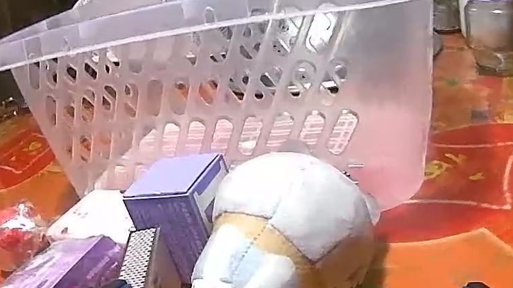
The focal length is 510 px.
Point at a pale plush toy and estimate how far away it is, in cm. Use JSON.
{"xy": [287, 238], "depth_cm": 19.0}
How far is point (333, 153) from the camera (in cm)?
24.8
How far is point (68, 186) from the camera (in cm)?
38.0
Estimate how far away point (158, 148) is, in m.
0.277
